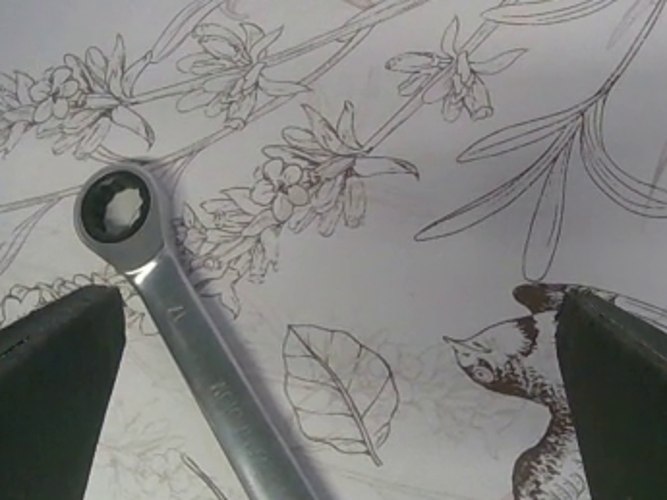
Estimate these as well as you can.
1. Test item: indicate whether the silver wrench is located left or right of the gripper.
left
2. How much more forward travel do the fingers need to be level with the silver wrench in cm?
8.7 cm
